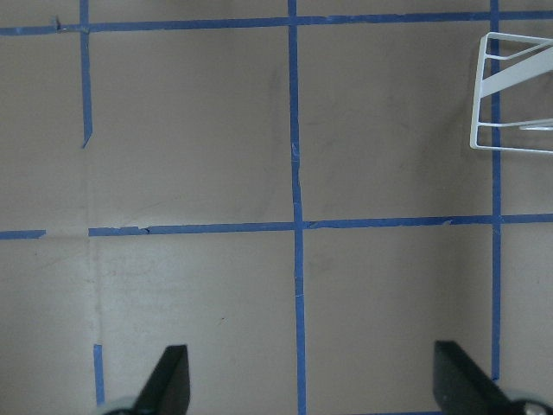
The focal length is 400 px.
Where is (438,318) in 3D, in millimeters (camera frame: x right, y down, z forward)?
(194, 135, 487)

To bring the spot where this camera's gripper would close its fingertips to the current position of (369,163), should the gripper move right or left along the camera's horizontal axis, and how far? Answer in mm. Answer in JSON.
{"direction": "right", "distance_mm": 96}

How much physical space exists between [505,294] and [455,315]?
66 mm

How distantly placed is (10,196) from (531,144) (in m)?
0.622

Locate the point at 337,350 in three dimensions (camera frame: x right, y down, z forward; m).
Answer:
(0.072, 0.174, 0.489)

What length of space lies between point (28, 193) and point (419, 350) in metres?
0.506

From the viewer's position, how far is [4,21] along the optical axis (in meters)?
0.467

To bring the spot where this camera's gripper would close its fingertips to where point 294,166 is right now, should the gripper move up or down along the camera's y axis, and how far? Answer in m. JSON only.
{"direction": "up", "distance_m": 0.106}

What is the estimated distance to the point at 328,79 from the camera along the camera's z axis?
471mm

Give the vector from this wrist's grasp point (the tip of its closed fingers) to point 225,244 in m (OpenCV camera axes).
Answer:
(-0.075, -0.014, 0.321)

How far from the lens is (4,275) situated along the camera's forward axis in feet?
1.582

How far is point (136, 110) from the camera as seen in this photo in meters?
0.473

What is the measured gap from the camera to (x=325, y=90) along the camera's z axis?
472 mm

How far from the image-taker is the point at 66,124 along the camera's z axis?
1.552 ft

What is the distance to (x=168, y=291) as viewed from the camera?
1.589 ft

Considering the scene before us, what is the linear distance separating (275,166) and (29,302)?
339 millimetres

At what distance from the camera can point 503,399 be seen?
110 millimetres

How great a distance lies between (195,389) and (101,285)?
0.559 feet

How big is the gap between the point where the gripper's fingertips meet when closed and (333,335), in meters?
0.346

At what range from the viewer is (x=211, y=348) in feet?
1.602

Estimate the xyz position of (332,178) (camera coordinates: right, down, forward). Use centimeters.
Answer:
(6.4, -3.5, 47.7)

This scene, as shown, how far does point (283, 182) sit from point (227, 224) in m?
0.083
